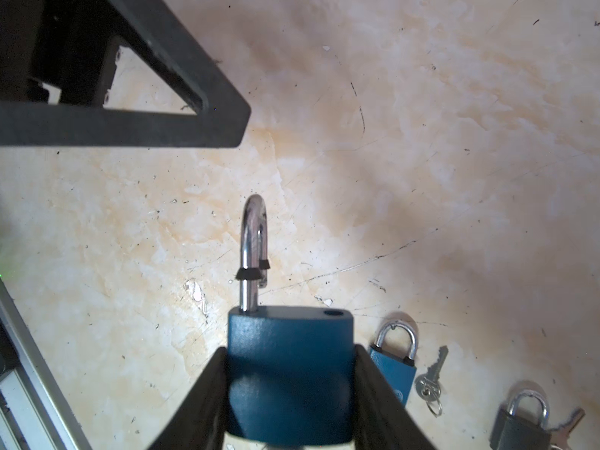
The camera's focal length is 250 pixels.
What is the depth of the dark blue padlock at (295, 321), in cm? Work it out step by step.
True span: about 4.3 cm
Edges: (228, 320), (352, 322)
Apparent span = sqrt((352 - 228)^2 + (322 - 320)^2) = 124 px
Depth = focal length * true span / apparent span = 250 * 4.3 / 124 = 8.7 cm
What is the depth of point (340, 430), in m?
0.063
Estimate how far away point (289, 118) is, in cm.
24.0
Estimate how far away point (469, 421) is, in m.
0.199
